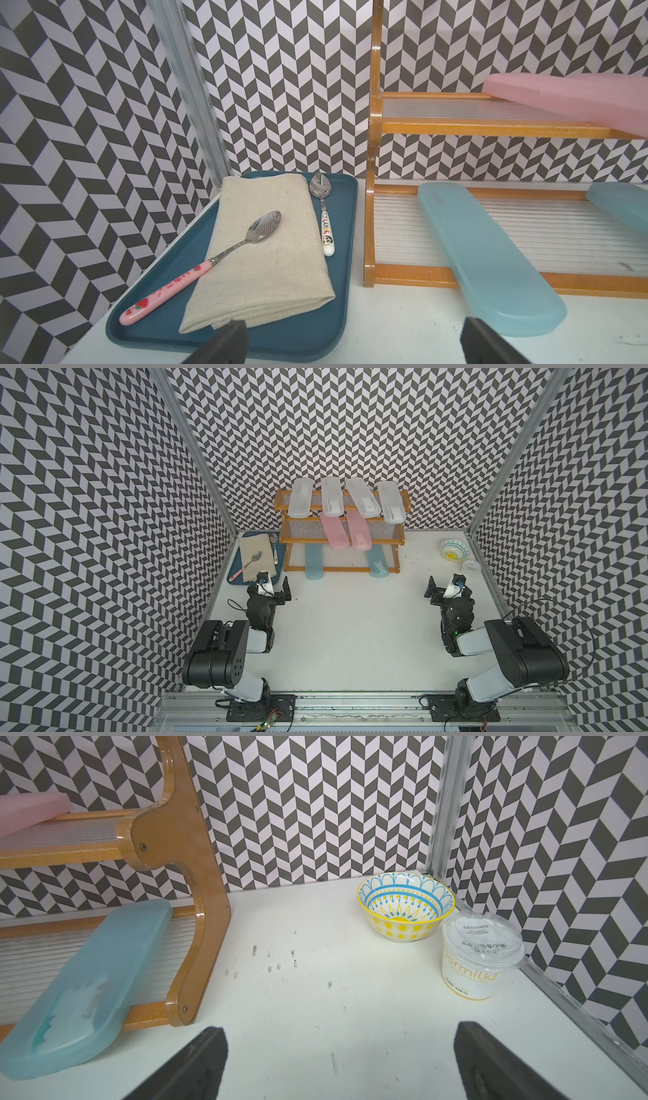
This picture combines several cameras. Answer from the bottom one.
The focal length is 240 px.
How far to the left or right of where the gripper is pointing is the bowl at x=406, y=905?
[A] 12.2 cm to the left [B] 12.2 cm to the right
B
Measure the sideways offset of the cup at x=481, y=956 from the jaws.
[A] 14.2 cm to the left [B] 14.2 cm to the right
B
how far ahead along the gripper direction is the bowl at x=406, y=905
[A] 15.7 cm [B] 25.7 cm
B
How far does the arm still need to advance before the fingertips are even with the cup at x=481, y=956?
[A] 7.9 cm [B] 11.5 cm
B
